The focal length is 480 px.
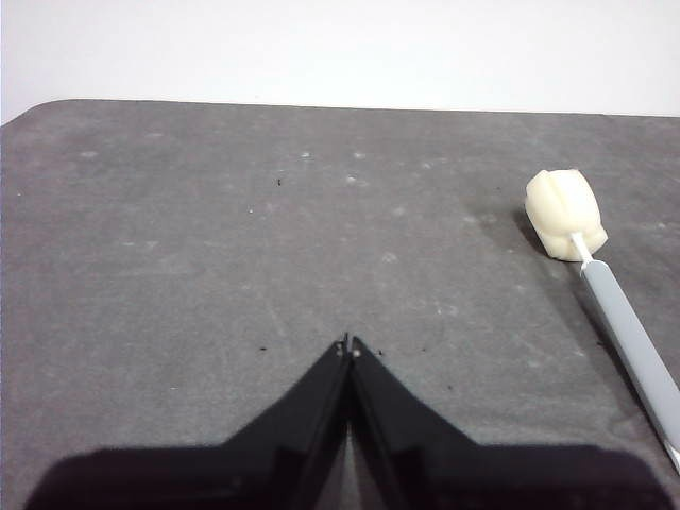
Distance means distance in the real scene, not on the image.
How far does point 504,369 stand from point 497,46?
570 mm

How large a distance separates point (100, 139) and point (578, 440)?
56.4 cm

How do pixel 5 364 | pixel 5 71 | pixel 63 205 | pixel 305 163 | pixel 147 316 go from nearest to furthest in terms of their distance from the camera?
pixel 5 364, pixel 147 316, pixel 63 205, pixel 305 163, pixel 5 71

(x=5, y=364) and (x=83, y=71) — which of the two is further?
(x=83, y=71)

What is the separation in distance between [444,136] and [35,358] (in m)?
0.53

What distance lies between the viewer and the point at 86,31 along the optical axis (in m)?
0.64

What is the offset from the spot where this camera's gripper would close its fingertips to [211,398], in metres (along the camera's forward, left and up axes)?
(0.126, 0.073, -0.050)

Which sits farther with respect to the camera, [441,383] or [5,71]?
[5,71]

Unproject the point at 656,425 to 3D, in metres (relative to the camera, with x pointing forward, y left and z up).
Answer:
(0.255, -0.162, -0.090)

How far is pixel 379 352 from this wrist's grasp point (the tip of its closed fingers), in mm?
167

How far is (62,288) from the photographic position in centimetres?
33.0

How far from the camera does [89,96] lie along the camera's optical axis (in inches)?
26.89

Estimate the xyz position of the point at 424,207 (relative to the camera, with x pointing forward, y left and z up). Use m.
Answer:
(0.469, -0.074, 0.047)

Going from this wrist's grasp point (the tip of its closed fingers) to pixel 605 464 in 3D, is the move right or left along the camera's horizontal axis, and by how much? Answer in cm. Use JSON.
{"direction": "right", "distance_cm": 2.9}

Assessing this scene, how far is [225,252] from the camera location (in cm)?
38.0

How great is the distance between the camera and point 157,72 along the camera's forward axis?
676mm

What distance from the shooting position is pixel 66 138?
22.12 inches

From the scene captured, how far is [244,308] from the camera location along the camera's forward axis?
12.76 inches

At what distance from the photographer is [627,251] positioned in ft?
1.38

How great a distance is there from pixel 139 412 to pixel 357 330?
133 mm

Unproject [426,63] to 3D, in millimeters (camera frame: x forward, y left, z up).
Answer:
(704, -114, 280)

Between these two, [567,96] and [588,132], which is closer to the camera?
[588,132]

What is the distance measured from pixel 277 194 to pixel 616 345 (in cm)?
31.3

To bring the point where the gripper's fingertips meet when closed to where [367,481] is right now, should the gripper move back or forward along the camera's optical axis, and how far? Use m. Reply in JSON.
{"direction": "back", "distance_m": 0.035}

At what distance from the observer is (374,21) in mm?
667

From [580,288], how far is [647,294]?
0.05 metres

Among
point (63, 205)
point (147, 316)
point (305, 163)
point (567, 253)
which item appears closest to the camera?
point (147, 316)
